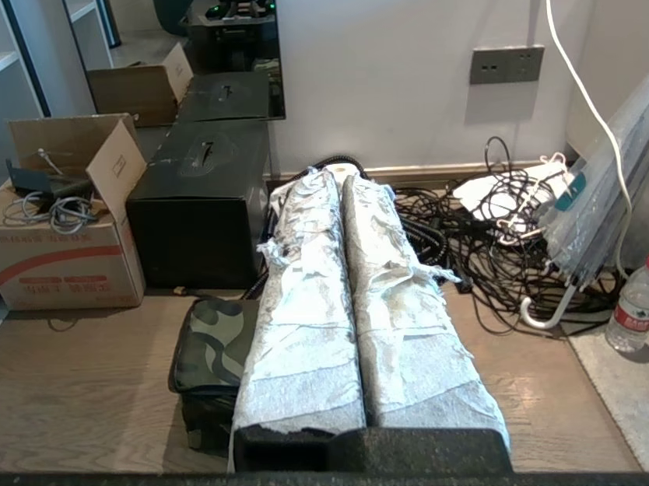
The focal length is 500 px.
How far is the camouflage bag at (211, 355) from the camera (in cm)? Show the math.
True size ≈ 24.1 cm
Opposite edges: (190, 446), (224, 300)
Apparent size = √((224 - 190)² + (446 - 300)²) = 150 px
Distance = focal length · true size / apparent size = 500 · 24.1 / 150 = 80.3 cm
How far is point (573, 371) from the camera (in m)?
0.922
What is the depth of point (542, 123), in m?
1.341
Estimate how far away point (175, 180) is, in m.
1.071
